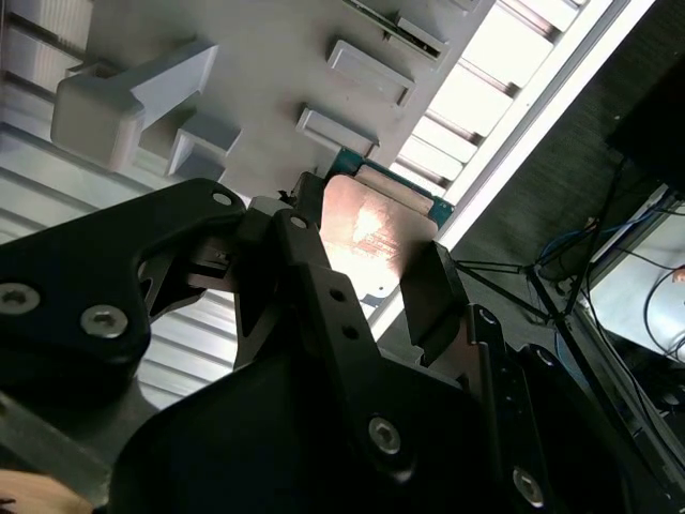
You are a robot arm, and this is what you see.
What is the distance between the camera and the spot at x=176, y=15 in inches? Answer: Approximately 10.4 in.
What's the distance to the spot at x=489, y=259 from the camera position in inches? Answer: Approximately 54.1 in.
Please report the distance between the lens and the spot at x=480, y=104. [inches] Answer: Approximately 11.6 in.
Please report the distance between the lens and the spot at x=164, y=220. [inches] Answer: Approximately 3.6 in.
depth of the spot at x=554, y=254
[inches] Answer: Approximately 48.2 in.
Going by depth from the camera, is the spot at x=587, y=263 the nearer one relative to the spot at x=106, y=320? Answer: Nope.
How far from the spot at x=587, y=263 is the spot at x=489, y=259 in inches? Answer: Approximately 12.7 in.
